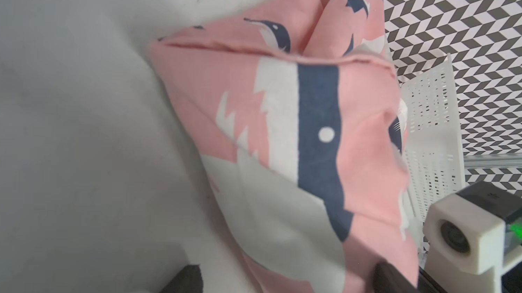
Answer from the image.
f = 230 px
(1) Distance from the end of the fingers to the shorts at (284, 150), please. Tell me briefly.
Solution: I'd put it at 4.9cm.
